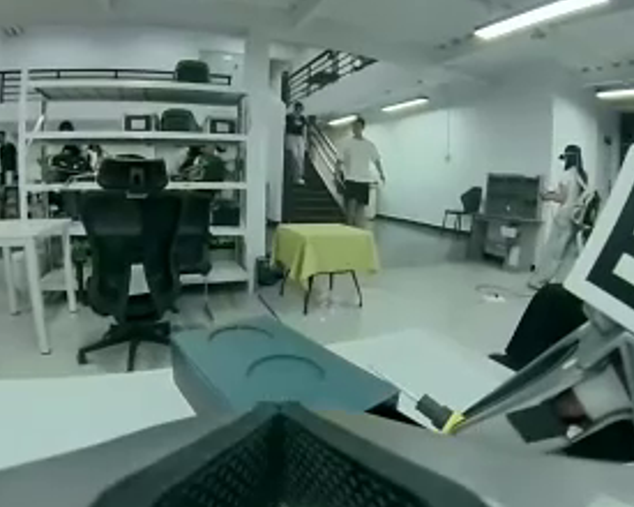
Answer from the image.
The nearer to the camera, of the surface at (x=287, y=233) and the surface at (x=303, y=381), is the surface at (x=303, y=381).
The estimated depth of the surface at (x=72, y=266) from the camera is 2.29 meters.
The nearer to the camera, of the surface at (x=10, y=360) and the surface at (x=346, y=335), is the surface at (x=10, y=360).
